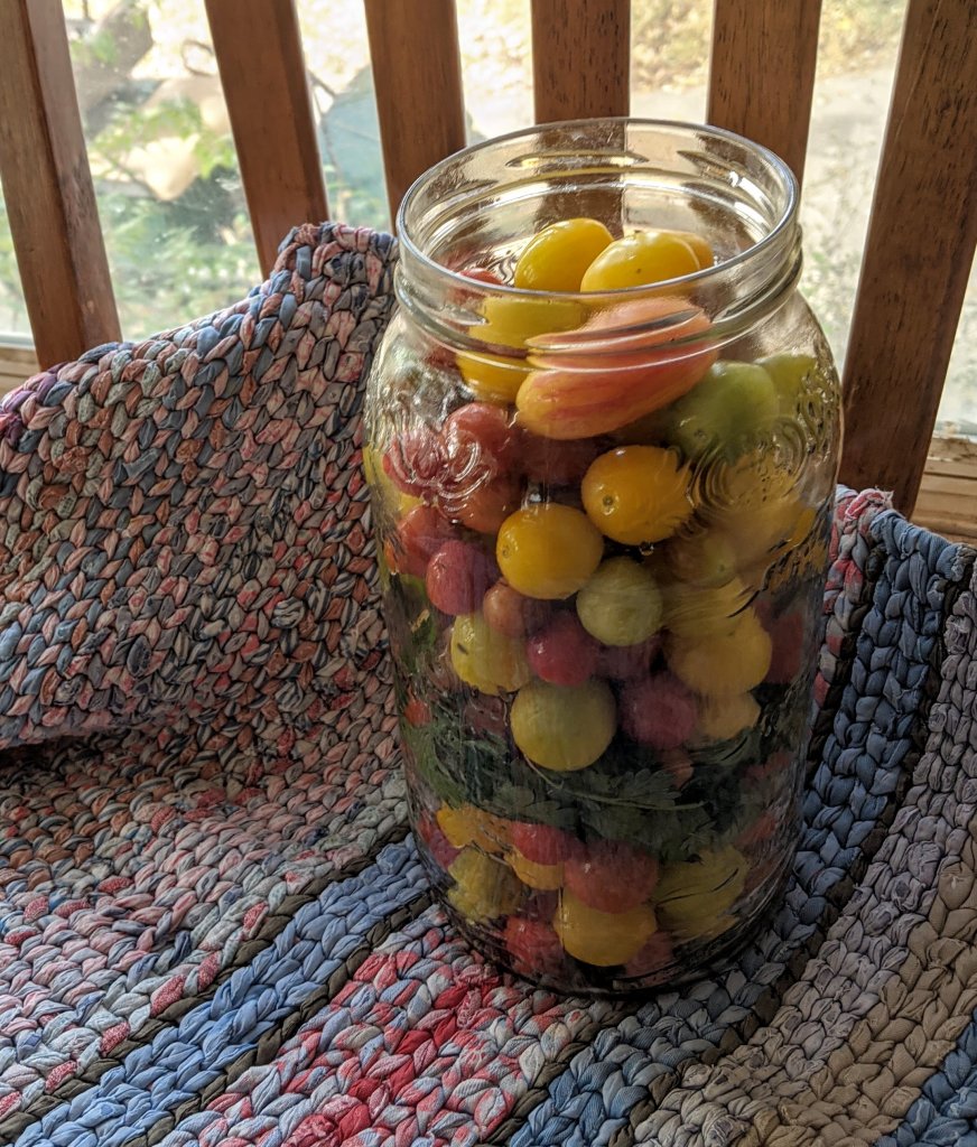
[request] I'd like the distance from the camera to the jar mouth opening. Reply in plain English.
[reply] Along the camera's viewing axis, the jar mouth opening is 50.3cm out.
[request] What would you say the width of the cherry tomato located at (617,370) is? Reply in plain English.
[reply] The estimated width of the cherry tomato located at (617,370) is 2.3cm.
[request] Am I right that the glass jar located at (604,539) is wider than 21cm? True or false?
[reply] false
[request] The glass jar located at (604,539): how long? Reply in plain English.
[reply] The estimate for the length of the glass jar located at (604,539) is 19.1cm.
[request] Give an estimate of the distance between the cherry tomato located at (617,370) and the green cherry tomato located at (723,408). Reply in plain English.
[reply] The segment joining the cherry tomato located at (617,370) and the green cherry tomato located at (723,408) has a length of 2.4cm.
